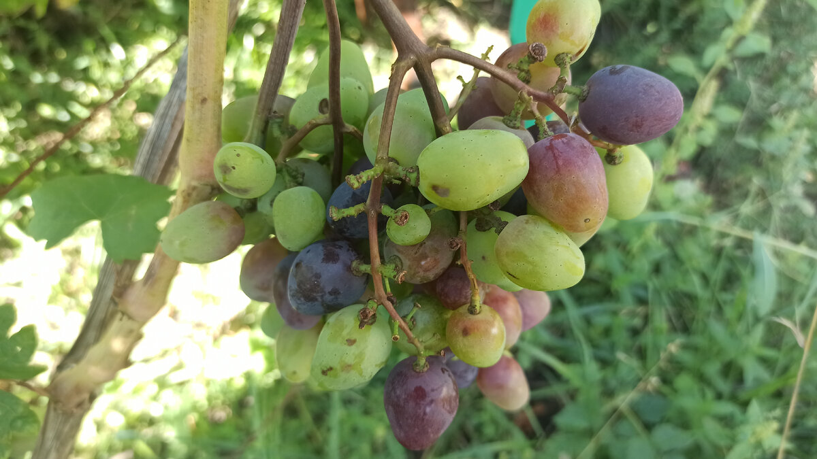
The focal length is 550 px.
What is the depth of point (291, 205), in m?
0.131
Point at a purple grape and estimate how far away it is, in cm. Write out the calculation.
Position in the image: (630, 105)
Endpoints: (579, 105), (683, 105)
Apparent size = 683 - 579 = 104 px
Real size ≈ 2.4 cm
Distance from the camera = focal length × real size / apparent size = 550 × 2.4 / 104 = 12.7 cm
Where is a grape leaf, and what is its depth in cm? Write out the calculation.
Position in the image: (103, 205)
Endpoints: (33, 207), (164, 215)
Apparent size = √((164 - 33)² + (215 - 207)²) = 131 px
Real size ≈ 4.1 cm
Distance from the camera = focal length × real size / apparent size = 550 × 4.1 / 131 = 17.2 cm
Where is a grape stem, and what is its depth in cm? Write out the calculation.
Position in the image: (467, 266)
Endpoints: (460, 212), (476, 313)
Apparent size = √((476 - 460)² + (313 - 212)²) = 102 px
Real size ≈ 2.4 cm
Distance from the camera = focal length × real size / apparent size = 550 × 2.4 / 102 = 12.9 cm
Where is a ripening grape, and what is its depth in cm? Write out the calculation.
Position in the image: (471, 168)
Endpoints: (420, 181), (527, 154)
Apparent size = √((527 - 420)² + (181 - 154)²) = 110 px
Real size ≈ 2.3 cm
Distance from the camera = focal length × real size / apparent size = 550 × 2.3 / 110 = 11.5 cm
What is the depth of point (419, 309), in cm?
14.2
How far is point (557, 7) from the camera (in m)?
0.136
